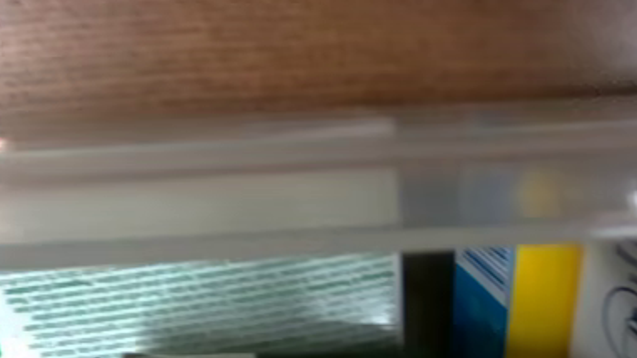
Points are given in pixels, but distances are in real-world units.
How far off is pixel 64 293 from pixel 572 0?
0.130m

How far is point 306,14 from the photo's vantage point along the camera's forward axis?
0.415ft

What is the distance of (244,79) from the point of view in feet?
0.421

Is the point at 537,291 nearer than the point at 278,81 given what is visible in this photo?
Yes

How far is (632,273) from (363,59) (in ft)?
0.233

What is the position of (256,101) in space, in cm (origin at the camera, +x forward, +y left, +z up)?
(13.0, 1.5, 1.9)

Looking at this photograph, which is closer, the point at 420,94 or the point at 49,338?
the point at 49,338

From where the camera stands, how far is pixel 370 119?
0.442 ft

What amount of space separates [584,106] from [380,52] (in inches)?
2.02

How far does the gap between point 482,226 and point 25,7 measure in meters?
0.111

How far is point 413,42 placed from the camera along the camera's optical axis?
0.132 m

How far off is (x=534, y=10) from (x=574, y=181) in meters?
0.043

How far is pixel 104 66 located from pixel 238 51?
3.2 centimetres

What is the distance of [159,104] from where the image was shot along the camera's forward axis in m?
0.127

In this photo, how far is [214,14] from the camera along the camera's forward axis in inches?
4.87

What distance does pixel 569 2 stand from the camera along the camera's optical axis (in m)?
0.134

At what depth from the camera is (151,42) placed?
0.405ft

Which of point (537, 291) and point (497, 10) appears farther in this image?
point (497, 10)

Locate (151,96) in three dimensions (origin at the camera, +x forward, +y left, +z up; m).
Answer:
(0.126, 0.040, 0.020)

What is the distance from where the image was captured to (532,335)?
4.17 inches

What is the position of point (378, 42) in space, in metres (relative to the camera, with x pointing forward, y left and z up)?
(0.130, -0.013, 0.032)
